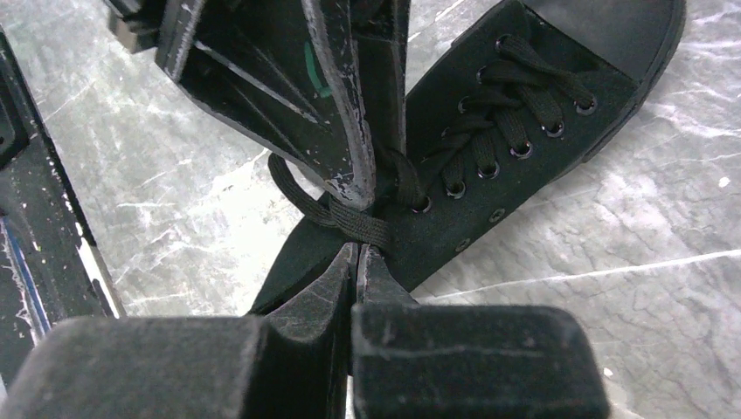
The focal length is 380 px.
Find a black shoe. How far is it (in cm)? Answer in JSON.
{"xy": [541, 80], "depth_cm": 16.3}
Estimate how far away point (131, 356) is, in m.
0.032
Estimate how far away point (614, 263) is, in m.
0.191
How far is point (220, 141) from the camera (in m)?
0.259
